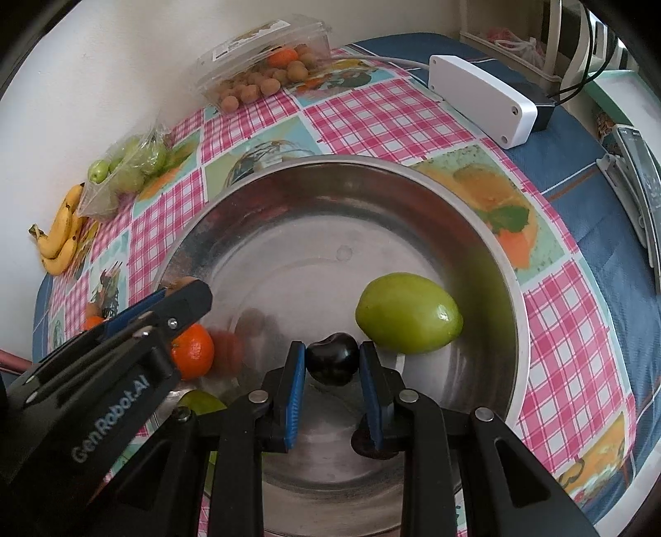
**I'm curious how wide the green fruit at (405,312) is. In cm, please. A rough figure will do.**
It's about 4cm across.

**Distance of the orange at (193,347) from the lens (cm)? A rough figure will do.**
The camera is 14cm from the orange at (193,347).

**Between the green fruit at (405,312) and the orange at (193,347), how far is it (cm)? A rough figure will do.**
~12cm

